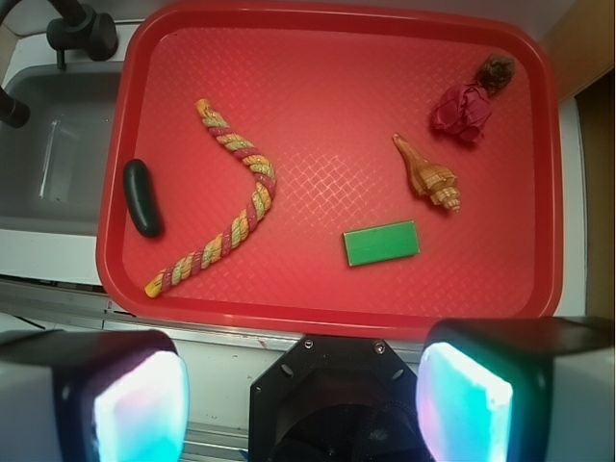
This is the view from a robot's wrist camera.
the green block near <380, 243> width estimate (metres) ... 0.029
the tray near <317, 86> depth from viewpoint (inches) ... 11.6
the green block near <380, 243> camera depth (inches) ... 10.5
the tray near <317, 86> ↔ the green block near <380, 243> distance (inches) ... 6.2
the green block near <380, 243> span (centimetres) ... 6.2
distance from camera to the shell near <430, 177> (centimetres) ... 26.0
